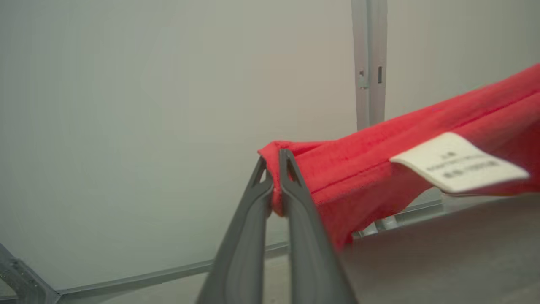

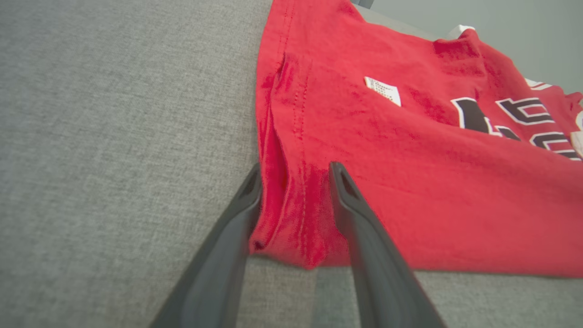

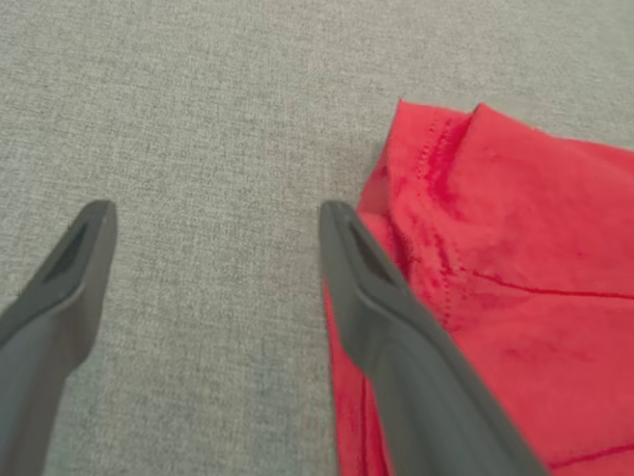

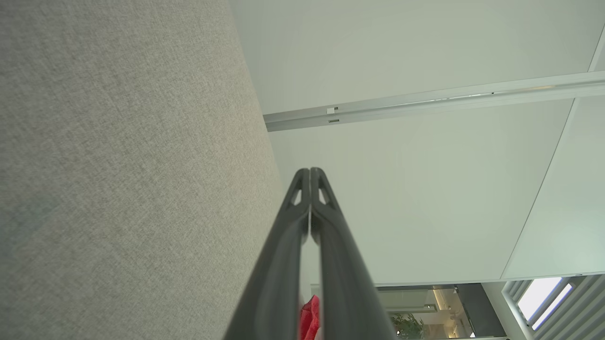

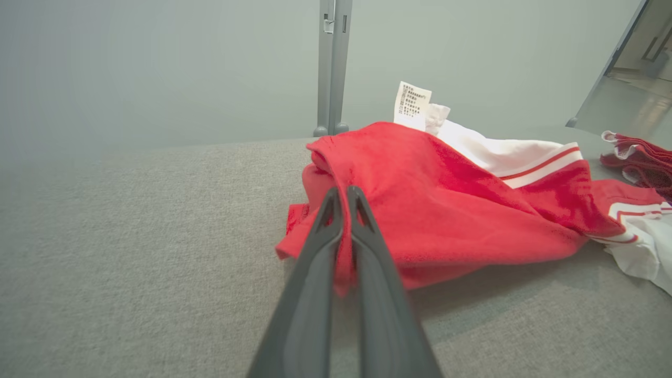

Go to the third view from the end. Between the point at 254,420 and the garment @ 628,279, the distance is 0.114 m.
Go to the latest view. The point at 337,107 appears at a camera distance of 0.683 m.
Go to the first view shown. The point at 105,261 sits 0.547 m from the camera.
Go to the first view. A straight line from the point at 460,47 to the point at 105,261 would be 1.017 m long.
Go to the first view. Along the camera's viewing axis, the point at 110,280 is 0.579 m out.
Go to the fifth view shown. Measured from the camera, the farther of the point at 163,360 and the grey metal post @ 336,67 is the grey metal post @ 336,67.
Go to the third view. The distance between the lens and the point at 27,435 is 0.063 m.
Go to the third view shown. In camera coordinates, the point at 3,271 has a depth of 0.129 m.
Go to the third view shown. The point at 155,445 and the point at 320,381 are 0.046 m apart.
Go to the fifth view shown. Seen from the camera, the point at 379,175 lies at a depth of 0.147 m.
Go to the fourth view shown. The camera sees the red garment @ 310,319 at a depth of 0.510 m.
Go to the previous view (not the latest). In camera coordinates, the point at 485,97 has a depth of 0.699 m.
